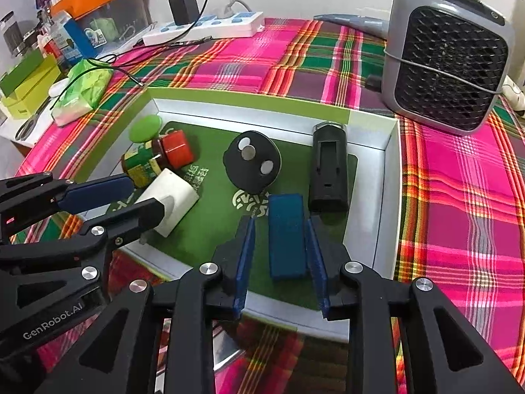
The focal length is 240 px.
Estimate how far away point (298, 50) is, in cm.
30.3
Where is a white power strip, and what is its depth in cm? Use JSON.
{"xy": [203, 28], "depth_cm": 34.8}
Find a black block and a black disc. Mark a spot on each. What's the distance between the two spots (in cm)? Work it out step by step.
Black block: at (328, 171), depth: about 14.7 cm
Black disc: at (252, 162), depth: about 16.0 cm
Gap across the image: about 5.0 cm
Depth gap = 16.0 - 14.7 = 1.3 cm
Straight-line distance = sqrt(gap across the image^2 + depth gap^2) = sqrt(5.0^2 + 1.3^2) = 5.2 cm
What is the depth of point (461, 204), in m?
0.144
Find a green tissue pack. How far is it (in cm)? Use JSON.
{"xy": [82, 91], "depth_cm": 24.5}
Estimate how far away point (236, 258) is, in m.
0.085
